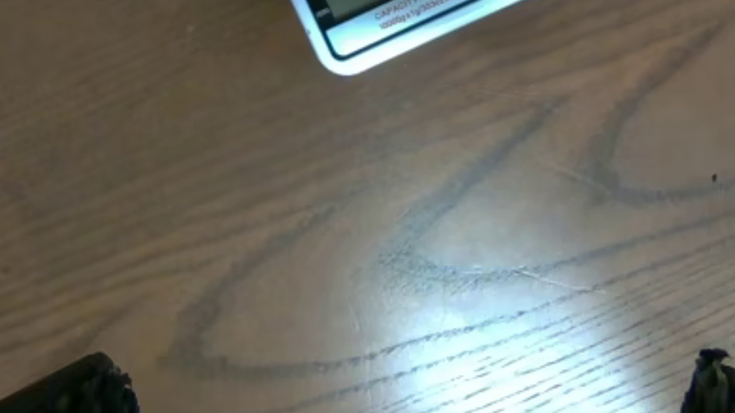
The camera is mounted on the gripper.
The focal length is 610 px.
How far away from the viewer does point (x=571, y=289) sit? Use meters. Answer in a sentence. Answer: It's roughly 0.278 m from the lens.
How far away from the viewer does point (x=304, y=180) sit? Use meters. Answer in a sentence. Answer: It's roughly 0.279 m from the lens.
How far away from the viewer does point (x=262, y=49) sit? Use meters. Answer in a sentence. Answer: It's roughly 0.270 m from the lens.
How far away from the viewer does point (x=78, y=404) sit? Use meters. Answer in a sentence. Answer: It's roughly 0.092 m from the lens.
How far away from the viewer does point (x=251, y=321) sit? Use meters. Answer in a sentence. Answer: It's roughly 0.291 m from the lens.
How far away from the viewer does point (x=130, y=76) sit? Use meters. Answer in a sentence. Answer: It's roughly 0.276 m from the lens.
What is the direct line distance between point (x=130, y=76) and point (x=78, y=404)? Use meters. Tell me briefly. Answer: roughly 0.213 m
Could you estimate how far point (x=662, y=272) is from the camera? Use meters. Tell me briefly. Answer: 0.274 m from the camera.
